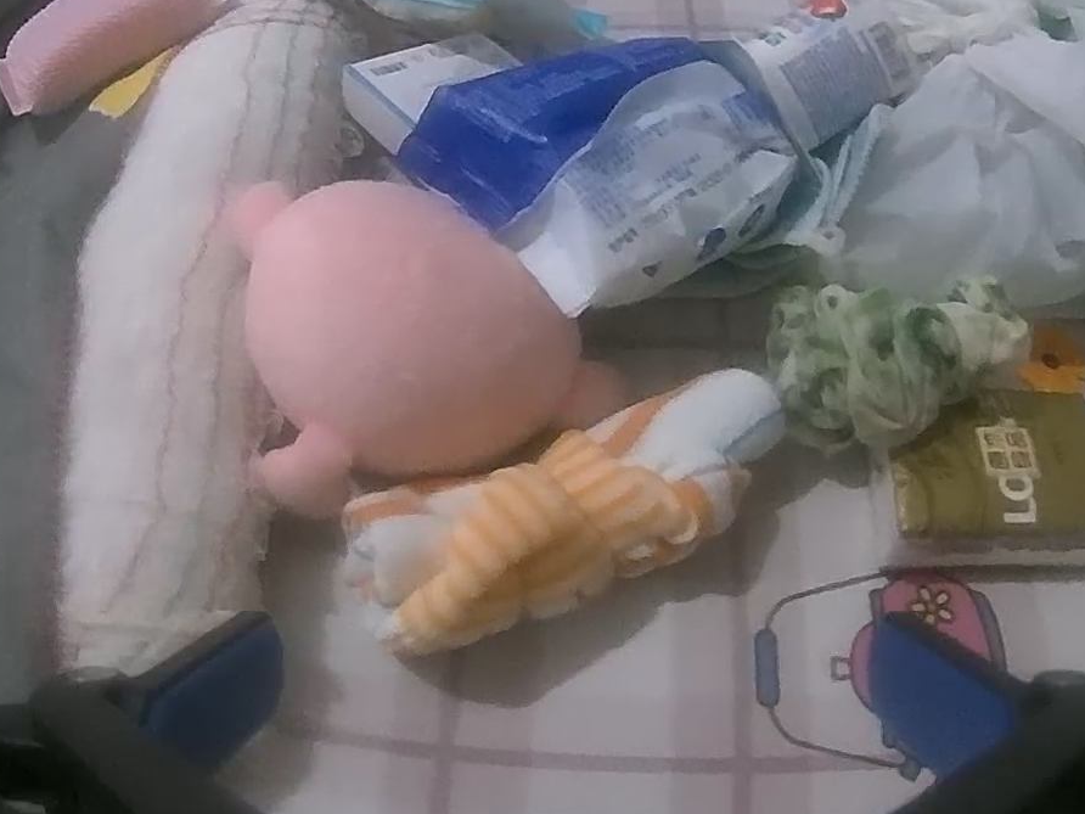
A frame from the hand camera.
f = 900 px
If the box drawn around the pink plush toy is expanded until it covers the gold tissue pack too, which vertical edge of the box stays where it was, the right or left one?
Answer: left
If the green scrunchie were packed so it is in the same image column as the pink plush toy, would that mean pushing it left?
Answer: yes
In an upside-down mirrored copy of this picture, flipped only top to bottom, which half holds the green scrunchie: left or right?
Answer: right
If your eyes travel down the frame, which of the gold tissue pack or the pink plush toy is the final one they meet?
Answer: the gold tissue pack
